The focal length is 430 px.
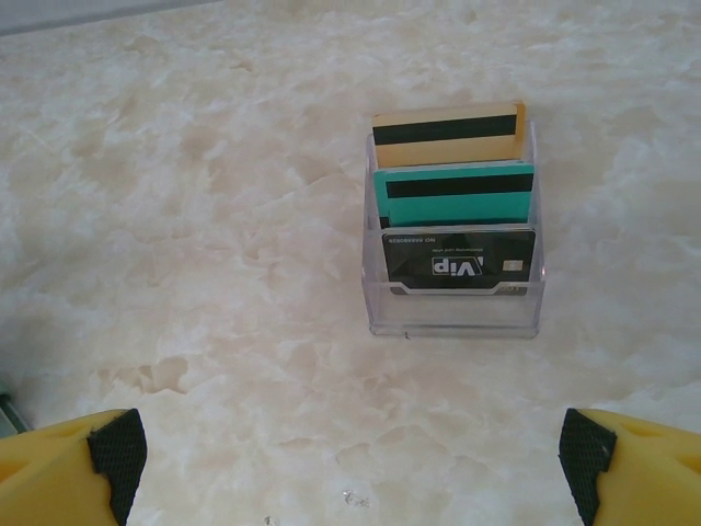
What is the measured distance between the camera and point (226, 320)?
320mm

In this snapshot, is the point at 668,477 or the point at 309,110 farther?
the point at 309,110

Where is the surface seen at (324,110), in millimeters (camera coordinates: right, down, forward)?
(-23, -141, 386)

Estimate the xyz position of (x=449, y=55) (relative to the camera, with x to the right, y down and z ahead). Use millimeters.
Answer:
(88, -188, 380)

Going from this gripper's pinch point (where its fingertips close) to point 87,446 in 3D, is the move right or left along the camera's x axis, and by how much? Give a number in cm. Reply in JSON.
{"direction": "left", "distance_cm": 4.7}

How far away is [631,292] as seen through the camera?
265 mm

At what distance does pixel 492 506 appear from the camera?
23.5 centimetres

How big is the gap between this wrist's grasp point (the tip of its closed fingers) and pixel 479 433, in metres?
0.186

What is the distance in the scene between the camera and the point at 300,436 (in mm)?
273

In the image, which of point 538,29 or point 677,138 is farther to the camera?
point 538,29

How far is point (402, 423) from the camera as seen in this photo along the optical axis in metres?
0.263

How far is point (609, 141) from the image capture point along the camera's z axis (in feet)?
1.019

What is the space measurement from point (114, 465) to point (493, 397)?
22.2cm

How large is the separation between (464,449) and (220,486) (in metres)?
0.154

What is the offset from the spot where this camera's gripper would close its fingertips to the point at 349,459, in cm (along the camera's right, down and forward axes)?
(-0.1, 8.1, 16.8)

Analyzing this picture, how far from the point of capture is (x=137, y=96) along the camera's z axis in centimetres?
45.4

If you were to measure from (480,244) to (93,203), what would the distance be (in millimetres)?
356

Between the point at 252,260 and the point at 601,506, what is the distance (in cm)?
28.9

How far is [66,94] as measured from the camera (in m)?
0.485

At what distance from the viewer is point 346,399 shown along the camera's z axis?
277mm

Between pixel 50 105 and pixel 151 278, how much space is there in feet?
0.960

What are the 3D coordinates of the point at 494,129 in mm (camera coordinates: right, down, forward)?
(86, -82, 256)

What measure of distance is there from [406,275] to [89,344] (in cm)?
25.6

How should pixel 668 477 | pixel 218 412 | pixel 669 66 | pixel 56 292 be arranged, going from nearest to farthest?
1. pixel 668 477
2. pixel 218 412
3. pixel 669 66
4. pixel 56 292

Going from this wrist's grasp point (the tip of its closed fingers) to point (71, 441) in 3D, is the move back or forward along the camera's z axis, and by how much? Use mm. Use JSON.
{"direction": "back", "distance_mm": 19}

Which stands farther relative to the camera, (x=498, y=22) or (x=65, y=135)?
(x=65, y=135)

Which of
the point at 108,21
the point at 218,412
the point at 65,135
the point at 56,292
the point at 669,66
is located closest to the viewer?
the point at 218,412
